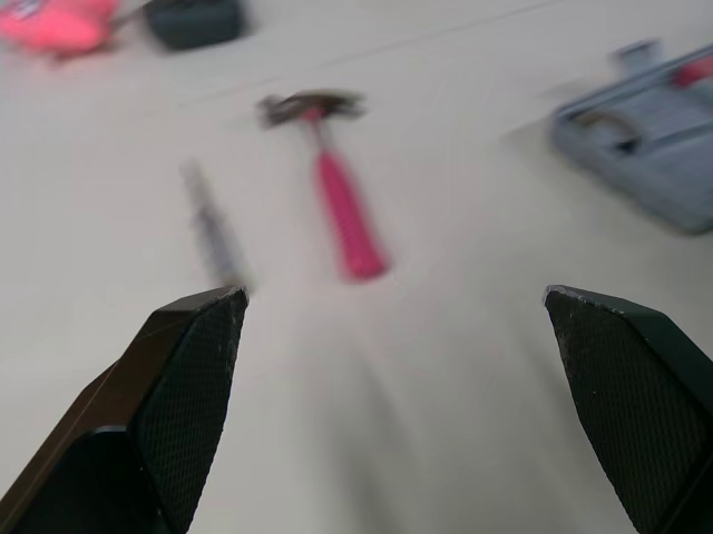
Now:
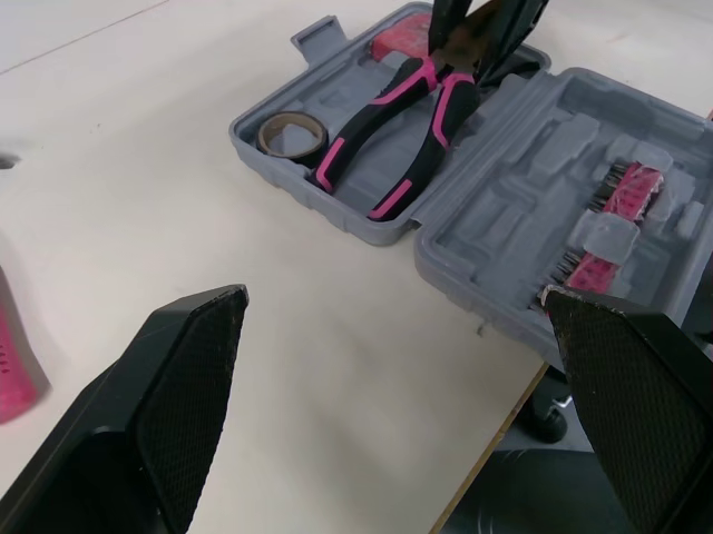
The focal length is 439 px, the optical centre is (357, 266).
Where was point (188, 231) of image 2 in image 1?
[506, 183]
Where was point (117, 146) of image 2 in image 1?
[444, 113]
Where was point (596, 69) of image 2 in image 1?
out of view
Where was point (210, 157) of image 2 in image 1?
[523, 134]
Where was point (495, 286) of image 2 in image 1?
out of view
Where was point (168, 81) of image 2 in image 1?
[484, 75]
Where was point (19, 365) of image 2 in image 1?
[377, 240]
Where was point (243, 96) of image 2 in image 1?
[550, 95]
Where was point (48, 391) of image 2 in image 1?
[393, 265]
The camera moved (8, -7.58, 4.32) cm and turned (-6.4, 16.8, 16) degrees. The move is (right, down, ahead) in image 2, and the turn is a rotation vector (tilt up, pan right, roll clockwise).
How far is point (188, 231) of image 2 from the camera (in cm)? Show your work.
Same point in image 1: (506, 183)
Lens distortion: small
With the camera's turn undone = (506, 183) rotated by (6.4, -16.8, -16) degrees = (341, 116)
Parallax in x = 341 - 188 = 153 px
Pixels from centre = 341 - 357 = -16 px
Depth = (focal length · move right - pixels from centre · move ahead) / parallax = (439 · 8 - (-16) · 4.32) / 153 = (3512 - (-69.12)) / 153 = 3581.12 / 153 = 23.4 cm
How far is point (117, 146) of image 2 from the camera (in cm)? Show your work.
Same point in image 1: (444, 113)
Lens distortion: small
With the camera's turn undone = (444, 113) rotated by (6.4, -16.8, -16) degrees = (262, 55)
Parallax in x = 262 - 117 = 145 px
Pixels from centre = 262 - 357 = -95 px
Depth = (focal length · move right - pixels from centre · move ahead) / parallax = (439 · 8 - (-95) · 4.32) / 145 = (3512 - (-410.4)) / 145 = 3922.4 / 145 = 27.1 cm
